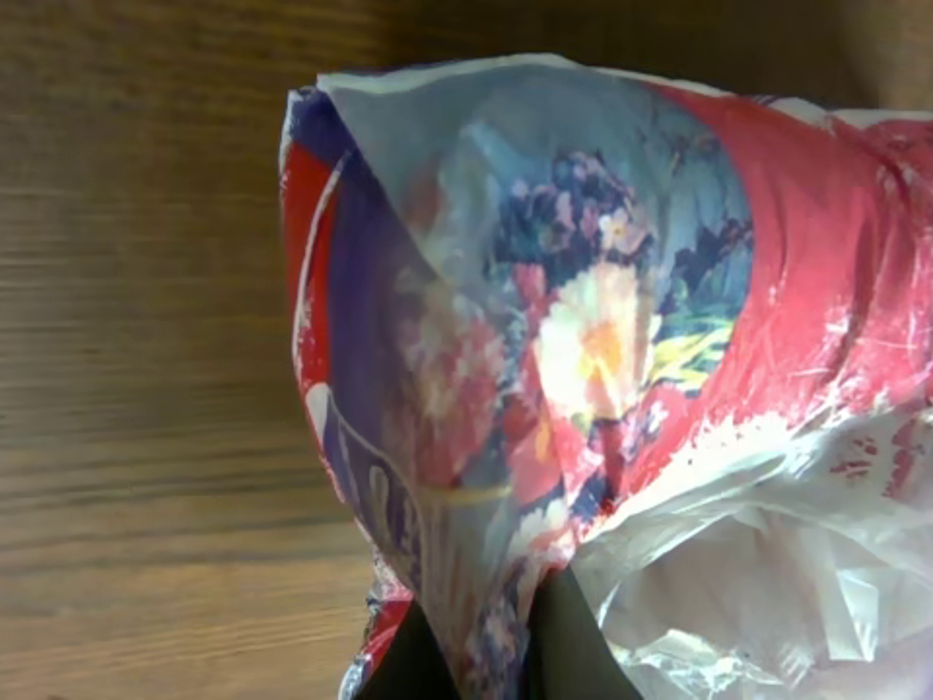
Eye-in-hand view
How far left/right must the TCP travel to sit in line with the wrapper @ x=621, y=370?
1.4 cm to the right

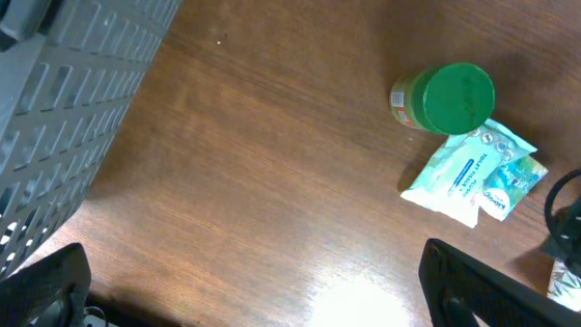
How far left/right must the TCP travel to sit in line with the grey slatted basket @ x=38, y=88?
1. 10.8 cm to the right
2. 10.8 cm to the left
2.

